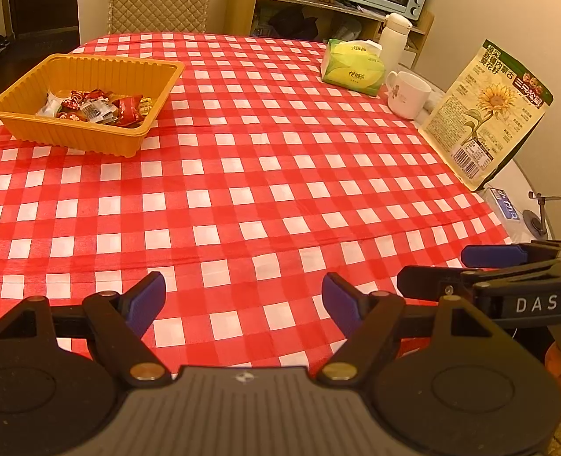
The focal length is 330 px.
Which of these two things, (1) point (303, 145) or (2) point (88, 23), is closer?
(1) point (303, 145)

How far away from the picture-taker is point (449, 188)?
535 millimetres

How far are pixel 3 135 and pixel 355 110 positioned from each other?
0.653 m

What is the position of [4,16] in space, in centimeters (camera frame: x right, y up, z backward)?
(-248.2, 188.6, -169.5)

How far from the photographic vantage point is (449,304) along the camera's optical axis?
0.296ft

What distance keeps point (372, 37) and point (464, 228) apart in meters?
1.155

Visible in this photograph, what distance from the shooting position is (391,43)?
2.233 feet

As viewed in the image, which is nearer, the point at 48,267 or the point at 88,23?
the point at 48,267

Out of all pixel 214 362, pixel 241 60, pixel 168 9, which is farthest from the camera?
pixel 168 9

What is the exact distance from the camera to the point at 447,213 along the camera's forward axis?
19.20 inches

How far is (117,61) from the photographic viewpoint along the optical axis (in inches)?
17.66

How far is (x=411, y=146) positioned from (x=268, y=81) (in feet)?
1.032

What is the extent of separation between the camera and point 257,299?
1.076 ft

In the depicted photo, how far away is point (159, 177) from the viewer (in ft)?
1.293

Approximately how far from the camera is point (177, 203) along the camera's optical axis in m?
0.378

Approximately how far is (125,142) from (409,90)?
1.818ft

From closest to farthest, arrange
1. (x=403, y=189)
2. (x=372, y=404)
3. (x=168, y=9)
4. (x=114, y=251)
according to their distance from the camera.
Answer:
(x=372, y=404) < (x=114, y=251) < (x=403, y=189) < (x=168, y=9)

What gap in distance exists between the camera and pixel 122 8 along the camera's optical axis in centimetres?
97.2

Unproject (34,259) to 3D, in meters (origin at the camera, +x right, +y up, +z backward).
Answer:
(-0.261, -0.040, -0.279)

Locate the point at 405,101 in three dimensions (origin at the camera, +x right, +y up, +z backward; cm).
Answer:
(27.1, 26.0, -62.5)

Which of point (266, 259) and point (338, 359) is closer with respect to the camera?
point (338, 359)

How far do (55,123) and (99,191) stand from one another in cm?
10.6

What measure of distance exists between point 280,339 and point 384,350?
0.806 ft
